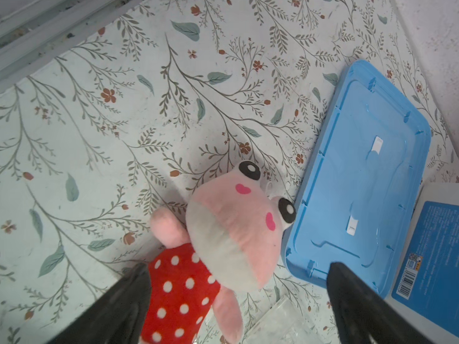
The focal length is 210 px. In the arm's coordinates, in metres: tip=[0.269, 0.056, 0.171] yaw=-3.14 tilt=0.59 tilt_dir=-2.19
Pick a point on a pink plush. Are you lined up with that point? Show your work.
Pink plush: at (218, 259)
Spot straight below the gripper: (195, 212)
Gap right in the image ≈ 0.017 m
Gap up in the image ≈ -0.036 m
Image right, in the arm's axes = (cos(yaw), sin(yaw)) = (cos(-3.14), sin(-3.14)) = (-1.000, -0.002)
Image up, in the arm's axes = (-sin(yaw), cos(yaw)) = (0.002, -1.000)
Move = gap right · image right + gap up · image up = 0.017 · (-1.000, -0.002) + (-0.036) · (0.002, -1.000) = (-0.017, 0.036) m
New position = tip + move = (0.269, 0.056) + (-0.017, 0.036) = (0.252, 0.092) m
Distance to move = √((-0.017)² + 0.036²) = 0.040 m
Lined up (within 0.02 m)? 0.040 ≥ 0.02, so no
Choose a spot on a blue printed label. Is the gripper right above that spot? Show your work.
Blue printed label: at (438, 286)
Spot straight below the gripper: (195, 212)
Gap right in the image ≈ 0.370 m
Gap up in the image ≈ -0.139 m
Image right, in the arm's axes = (cos(yaw), sin(yaw)) = (cos(-3.14), sin(-3.14)) = (-1.000, -0.002)
Image up, in the arm's axes = (-sin(yaw), cos(yaw)) = (0.002, -1.000)
Move = gap right · image right + gap up · image up = 0.370 · (-1.000, -0.002) + (-0.139) · (0.002, -1.000) = (-0.370, 0.138) m
New position = tip + move = (0.269, 0.056) + (-0.370, 0.138) = (-0.101, 0.194) m
Distance to move = √((-0.370)² + 0.138²) = 0.395 m
Lined up (within 0.02 m)? 0.395 ≥ 0.02, so no
